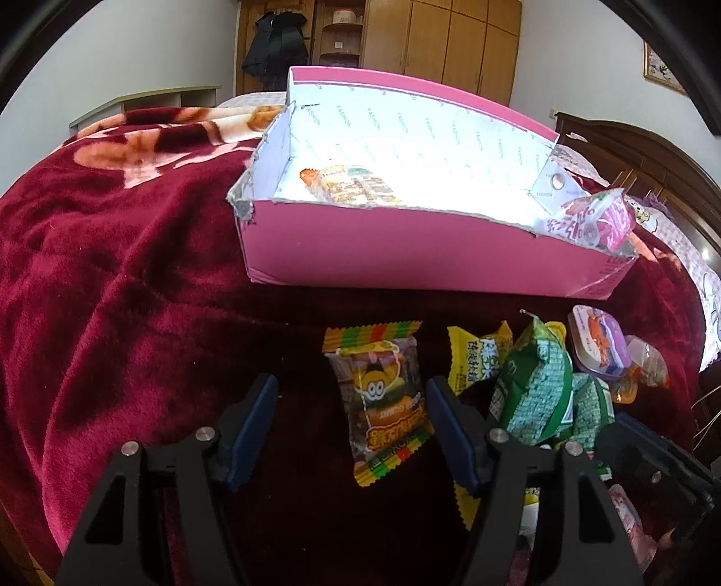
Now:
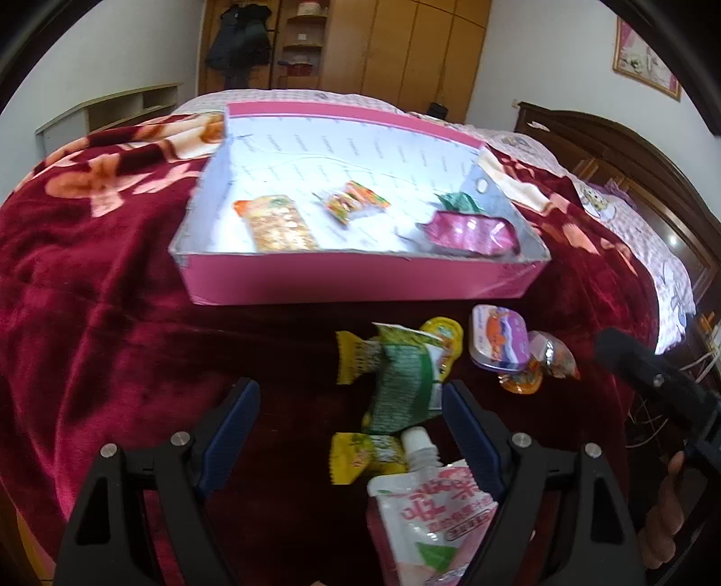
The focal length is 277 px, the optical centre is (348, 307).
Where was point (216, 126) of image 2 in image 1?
[264, 115]
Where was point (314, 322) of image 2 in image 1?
[414, 314]
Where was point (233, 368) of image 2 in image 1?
[303, 371]
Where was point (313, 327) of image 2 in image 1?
[414, 321]
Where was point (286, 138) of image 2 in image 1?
[357, 111]
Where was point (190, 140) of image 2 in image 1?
[237, 125]
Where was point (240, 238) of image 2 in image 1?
hidden
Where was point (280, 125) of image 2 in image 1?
[351, 96]
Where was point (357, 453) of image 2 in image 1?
hidden
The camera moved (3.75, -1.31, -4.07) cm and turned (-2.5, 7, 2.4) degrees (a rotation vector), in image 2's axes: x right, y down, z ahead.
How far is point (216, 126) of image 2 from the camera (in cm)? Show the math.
Match in image 1: (264, 115)
Lens distortion: too large to triangulate
Estimated depth ≈ 40.8 cm
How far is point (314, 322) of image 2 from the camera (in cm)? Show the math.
Match in image 1: (414, 314)
Lens distortion: small
With the camera's turn undone = (414, 314) rotated by (2.5, -7, -2.4) degrees = (379, 300)
Parallax in x = 379 − 314 = 65 px
Pixels from centre = 379 − 348 = 31 px
Depth = (focal length × move right − pixels from centre × move ahead) ÷ parallax = (277 × 3.75 − 31 × (-4.07)) ÷ 65 = (1038.75 − (-126.17)) ÷ 65 = 1164.92 ÷ 65 = 17.9 cm
